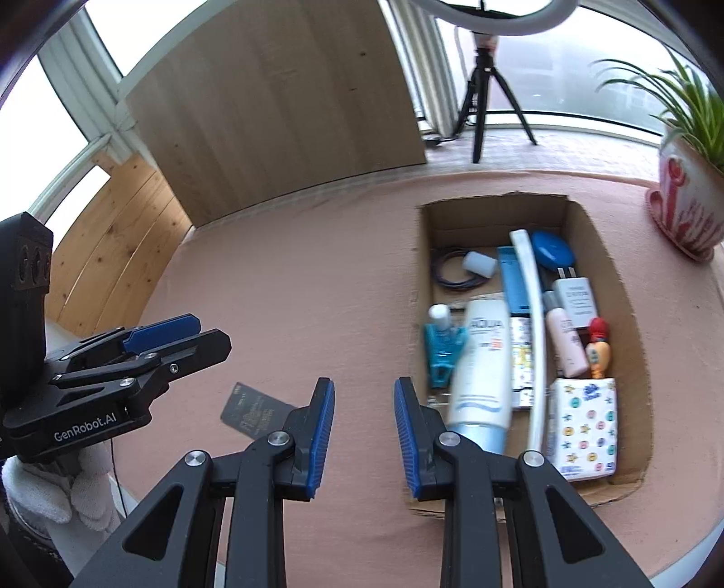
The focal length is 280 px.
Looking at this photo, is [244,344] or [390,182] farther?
[390,182]

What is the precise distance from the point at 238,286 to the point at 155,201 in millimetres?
423

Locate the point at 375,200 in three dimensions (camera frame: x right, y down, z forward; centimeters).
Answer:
(1.7, -16.5, 38.2)

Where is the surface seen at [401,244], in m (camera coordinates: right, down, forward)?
(0.044, -0.081, 0.321)

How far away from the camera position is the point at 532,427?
168mm

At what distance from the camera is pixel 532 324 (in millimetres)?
192

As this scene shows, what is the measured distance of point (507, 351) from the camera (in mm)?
188

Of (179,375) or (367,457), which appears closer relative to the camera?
(179,375)

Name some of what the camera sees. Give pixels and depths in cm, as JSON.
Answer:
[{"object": "cardboard box", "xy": [419, 317], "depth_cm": 20.0}, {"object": "dark card", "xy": [256, 410], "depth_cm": 26.7}]

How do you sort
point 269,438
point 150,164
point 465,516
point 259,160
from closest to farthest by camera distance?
point 465,516 < point 269,438 < point 259,160 < point 150,164

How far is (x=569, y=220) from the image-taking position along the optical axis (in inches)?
8.47

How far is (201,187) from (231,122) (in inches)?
6.91

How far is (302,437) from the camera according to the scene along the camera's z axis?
0.080 metres

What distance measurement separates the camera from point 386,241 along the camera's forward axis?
13.01 inches

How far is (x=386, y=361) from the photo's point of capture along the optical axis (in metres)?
0.252

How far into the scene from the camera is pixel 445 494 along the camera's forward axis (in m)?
0.064

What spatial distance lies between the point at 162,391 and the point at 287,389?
17.1cm

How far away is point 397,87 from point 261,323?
390mm
